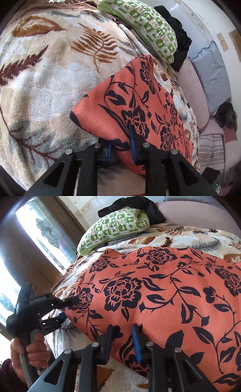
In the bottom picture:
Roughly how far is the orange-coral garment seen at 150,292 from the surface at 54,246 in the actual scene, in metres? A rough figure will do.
1.13
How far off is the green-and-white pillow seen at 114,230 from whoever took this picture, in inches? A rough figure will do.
15
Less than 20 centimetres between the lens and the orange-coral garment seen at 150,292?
Yep.
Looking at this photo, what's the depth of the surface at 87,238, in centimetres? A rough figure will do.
45
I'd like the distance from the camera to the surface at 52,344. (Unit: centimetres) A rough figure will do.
20
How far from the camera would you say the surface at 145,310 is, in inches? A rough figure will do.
5
